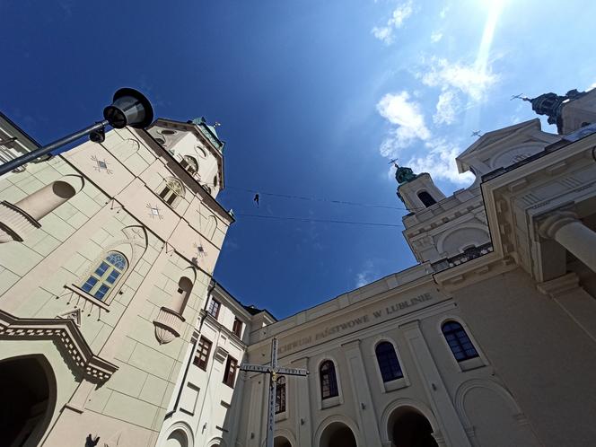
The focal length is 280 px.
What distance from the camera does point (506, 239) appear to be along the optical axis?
12.1m

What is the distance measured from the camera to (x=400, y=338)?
1487 centimetres

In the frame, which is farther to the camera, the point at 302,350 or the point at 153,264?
the point at 302,350

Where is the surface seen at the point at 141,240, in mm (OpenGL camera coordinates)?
(-6675, -708, -11906)

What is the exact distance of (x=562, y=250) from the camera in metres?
10.1

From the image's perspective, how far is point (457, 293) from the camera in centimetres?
1377

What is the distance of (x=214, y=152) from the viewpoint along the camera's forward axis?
2139 cm

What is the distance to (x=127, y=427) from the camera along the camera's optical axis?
825cm

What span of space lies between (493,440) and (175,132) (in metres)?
24.0

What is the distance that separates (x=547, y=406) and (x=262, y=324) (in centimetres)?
1609

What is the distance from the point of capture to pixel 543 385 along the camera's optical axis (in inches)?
372

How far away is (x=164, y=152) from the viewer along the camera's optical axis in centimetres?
1591

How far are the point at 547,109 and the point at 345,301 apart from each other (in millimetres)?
40324

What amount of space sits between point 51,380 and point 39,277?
9.40 ft

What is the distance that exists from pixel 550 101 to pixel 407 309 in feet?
131

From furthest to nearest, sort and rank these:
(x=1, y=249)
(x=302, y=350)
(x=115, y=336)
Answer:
(x=302, y=350) > (x=115, y=336) > (x=1, y=249)

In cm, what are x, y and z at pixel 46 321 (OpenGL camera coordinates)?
(-693, -271, -769)

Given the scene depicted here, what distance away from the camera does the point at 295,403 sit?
15.4 metres

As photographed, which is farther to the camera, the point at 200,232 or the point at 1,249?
the point at 200,232

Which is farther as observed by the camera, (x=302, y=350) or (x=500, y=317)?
(x=302, y=350)

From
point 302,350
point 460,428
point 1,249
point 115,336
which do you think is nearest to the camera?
point 1,249

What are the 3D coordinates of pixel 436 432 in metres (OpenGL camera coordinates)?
(5.62, -8.46, -11.32)

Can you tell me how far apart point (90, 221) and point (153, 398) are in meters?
6.67
